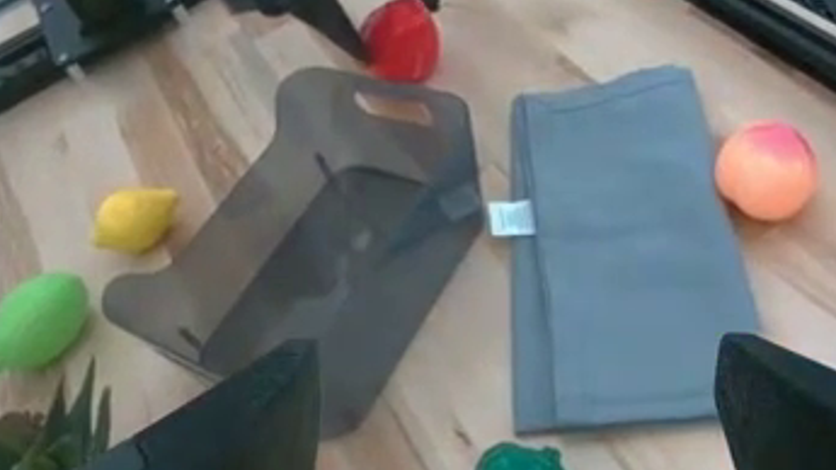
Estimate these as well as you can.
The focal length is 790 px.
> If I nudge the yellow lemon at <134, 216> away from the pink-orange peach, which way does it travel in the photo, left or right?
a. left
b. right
a
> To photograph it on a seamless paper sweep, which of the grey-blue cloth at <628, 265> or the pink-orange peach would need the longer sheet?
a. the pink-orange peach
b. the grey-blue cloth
b
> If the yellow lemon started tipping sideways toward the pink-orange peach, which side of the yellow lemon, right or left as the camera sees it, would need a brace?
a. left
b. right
b
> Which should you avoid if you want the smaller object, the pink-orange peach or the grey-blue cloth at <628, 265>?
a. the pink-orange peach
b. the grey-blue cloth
b
